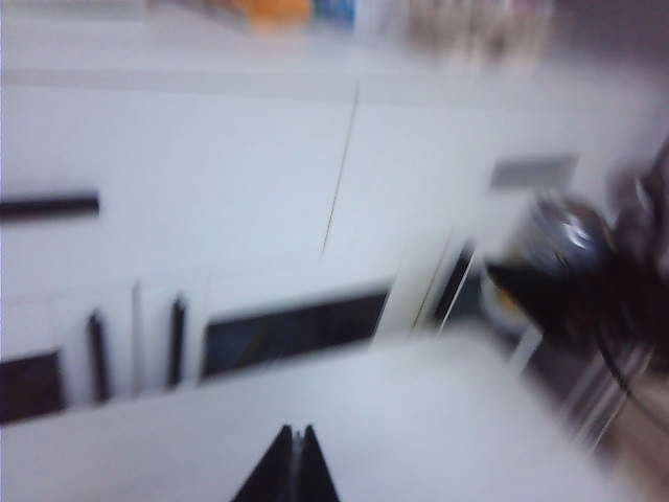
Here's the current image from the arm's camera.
the black bar at (52, 206) left/right from fingers: 8.4 inches left
tool tip to the black bar at (52, 206) along axis: 10.5 inches
